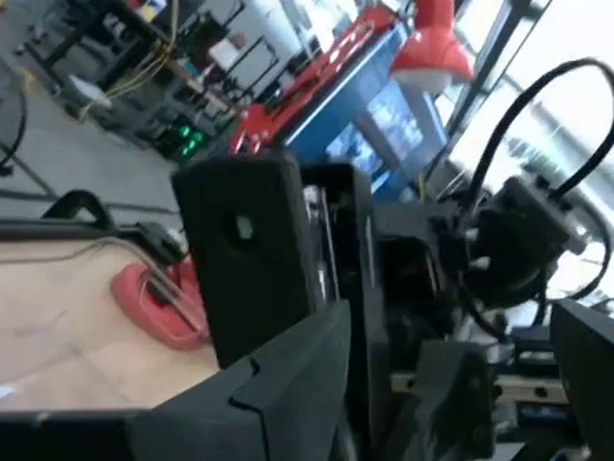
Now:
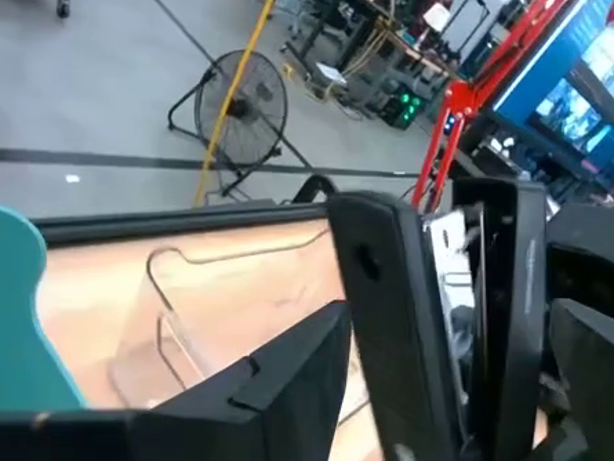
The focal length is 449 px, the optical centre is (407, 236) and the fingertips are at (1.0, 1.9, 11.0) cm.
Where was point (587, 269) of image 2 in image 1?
[395, 257]
